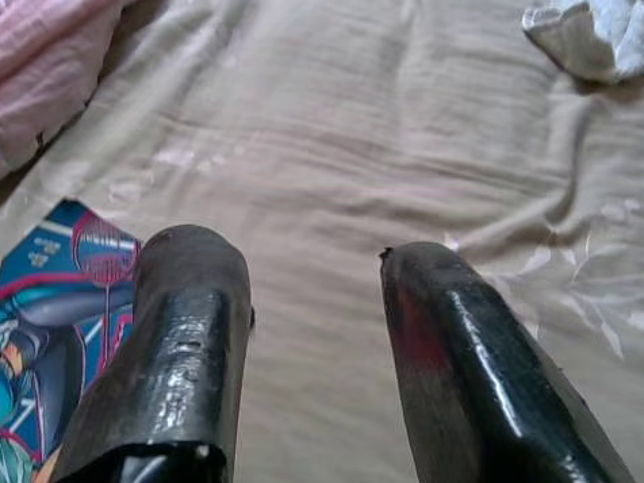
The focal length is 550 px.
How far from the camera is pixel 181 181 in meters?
0.400

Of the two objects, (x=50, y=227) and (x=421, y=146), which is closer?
(x=50, y=227)

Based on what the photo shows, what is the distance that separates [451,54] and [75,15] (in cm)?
32.8

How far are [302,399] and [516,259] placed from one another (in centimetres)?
18.8

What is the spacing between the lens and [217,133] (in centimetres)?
43.0

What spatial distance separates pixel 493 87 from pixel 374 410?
321mm

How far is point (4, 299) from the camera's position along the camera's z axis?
320mm

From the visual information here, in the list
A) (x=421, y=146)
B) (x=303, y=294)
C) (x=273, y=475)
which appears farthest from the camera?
(x=421, y=146)

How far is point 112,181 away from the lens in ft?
1.286

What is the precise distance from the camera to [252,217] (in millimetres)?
390

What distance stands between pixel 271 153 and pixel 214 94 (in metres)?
0.078

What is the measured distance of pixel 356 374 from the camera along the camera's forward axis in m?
0.335

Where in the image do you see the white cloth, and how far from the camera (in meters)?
[621,22], 0.525 meters

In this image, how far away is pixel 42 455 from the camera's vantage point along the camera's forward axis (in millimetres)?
281

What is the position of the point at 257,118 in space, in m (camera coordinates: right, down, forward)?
(-0.053, -0.101, 0.444)

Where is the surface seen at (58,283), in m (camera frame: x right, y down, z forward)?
(-0.163, 0.026, 0.331)

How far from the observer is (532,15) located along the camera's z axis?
1.806 feet
